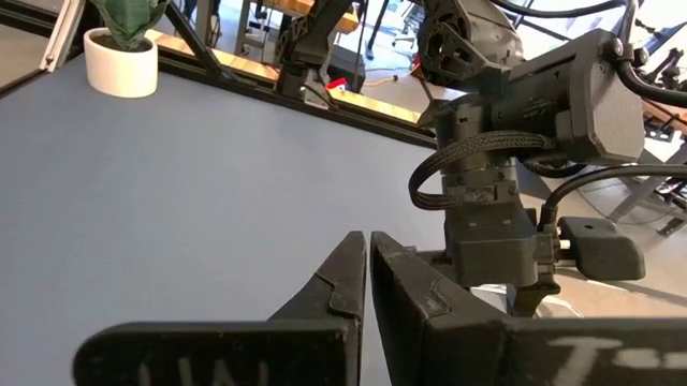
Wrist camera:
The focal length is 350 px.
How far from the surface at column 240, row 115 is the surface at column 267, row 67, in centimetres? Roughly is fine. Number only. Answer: 23
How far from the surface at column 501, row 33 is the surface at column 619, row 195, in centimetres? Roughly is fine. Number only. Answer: 353
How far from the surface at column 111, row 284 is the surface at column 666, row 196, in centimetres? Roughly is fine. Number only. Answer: 405
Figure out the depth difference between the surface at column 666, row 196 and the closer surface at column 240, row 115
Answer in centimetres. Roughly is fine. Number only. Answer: 239
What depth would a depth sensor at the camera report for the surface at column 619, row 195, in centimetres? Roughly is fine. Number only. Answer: 298
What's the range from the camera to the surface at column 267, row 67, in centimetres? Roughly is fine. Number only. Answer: 80
